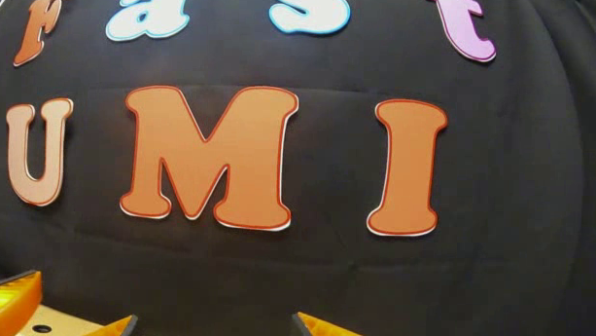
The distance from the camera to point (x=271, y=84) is 618 mm.
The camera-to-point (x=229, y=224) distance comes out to 599 mm.
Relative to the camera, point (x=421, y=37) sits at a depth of 633 mm.
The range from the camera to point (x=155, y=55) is 629 mm.
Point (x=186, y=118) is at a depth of 607 mm.
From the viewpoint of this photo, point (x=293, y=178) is 606 mm away.
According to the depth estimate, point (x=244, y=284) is 611 mm from the camera.
